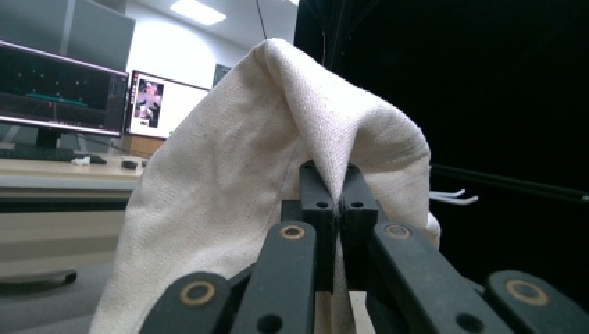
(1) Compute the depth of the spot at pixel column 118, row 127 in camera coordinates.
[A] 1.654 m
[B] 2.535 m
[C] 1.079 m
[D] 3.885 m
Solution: [A] 1.654 m
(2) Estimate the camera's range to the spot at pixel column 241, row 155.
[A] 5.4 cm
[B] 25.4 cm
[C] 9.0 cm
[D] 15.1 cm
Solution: [D] 15.1 cm
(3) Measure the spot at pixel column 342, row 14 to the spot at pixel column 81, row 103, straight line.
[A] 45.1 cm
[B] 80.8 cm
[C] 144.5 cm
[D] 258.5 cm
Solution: [C] 144.5 cm
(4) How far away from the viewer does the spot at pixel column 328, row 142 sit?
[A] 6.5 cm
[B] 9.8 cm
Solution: [B] 9.8 cm
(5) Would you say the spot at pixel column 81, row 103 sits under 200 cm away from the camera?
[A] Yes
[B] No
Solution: [A] Yes
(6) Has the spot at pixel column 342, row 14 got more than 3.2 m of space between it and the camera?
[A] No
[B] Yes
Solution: [A] No
